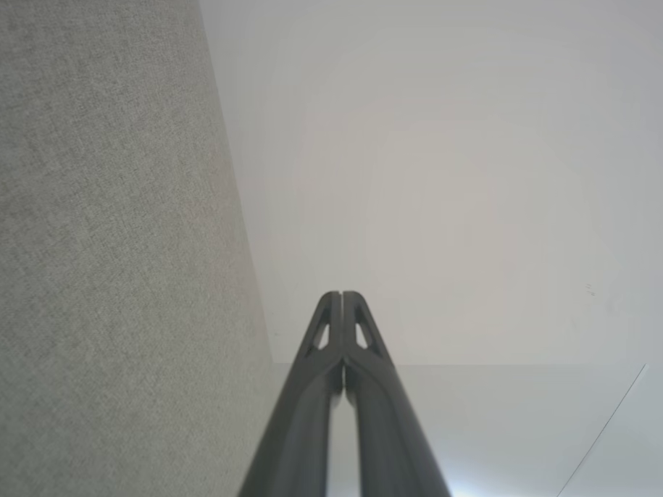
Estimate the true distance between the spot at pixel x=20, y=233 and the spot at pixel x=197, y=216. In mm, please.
146 mm
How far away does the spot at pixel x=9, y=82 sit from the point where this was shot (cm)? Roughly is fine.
14 cm
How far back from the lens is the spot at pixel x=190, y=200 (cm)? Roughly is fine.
28 cm
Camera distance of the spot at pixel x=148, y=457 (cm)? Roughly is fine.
22 cm
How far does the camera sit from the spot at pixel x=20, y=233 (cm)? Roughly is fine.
15 cm
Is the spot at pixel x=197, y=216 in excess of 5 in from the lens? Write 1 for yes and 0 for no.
1
